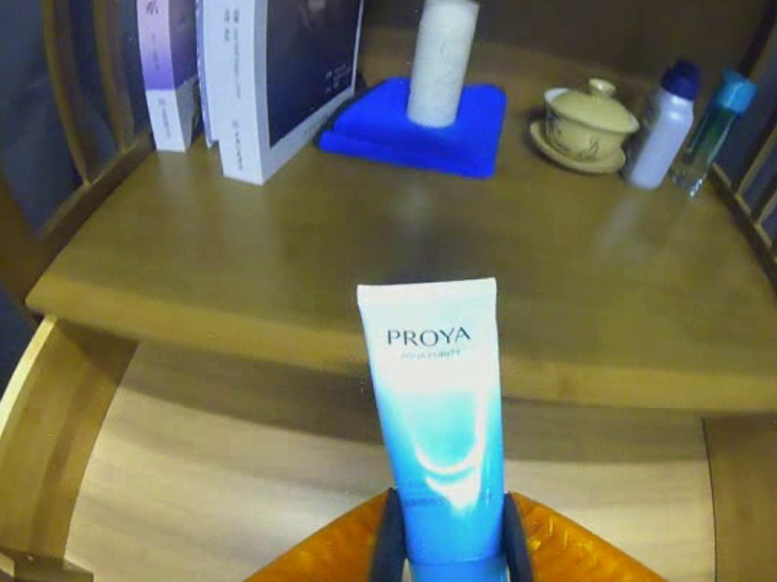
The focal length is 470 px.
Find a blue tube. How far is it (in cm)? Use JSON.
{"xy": [439, 440], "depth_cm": 11.9}
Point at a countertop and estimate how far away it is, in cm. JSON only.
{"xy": [323, 252], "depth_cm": 27.4}
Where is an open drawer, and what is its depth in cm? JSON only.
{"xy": [193, 469], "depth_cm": 27.2}
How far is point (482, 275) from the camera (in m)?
0.28
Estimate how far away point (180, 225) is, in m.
0.27
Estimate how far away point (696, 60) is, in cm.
37.8
